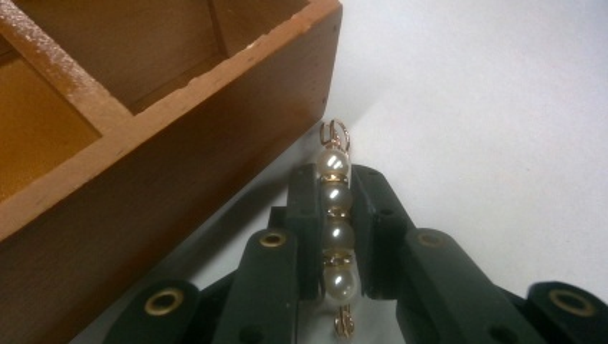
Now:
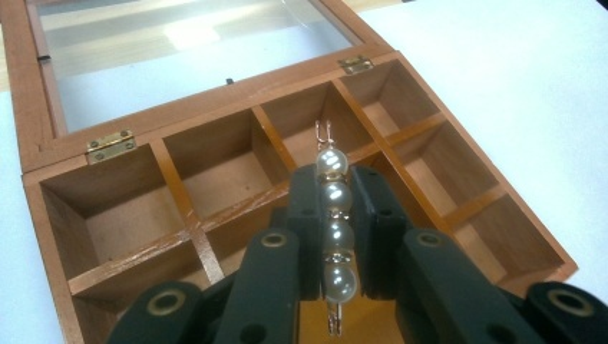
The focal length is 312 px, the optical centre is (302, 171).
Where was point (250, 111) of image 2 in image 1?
out of view
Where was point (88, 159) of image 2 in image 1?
out of view
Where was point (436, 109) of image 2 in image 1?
out of view
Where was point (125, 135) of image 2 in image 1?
out of view
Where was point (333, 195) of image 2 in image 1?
moved
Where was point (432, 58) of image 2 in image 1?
out of view
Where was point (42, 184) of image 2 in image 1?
out of view
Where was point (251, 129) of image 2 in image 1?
out of view
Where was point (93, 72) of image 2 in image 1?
out of view
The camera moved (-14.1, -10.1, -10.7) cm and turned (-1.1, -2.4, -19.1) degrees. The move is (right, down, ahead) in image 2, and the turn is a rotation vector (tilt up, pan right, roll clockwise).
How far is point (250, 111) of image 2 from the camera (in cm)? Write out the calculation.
Same point in image 1: out of view, so can't triangulate
Depth ≈ 20.2 cm
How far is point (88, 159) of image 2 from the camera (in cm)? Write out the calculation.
Same point in image 1: out of view, so can't triangulate
Depth ≈ 16.9 cm
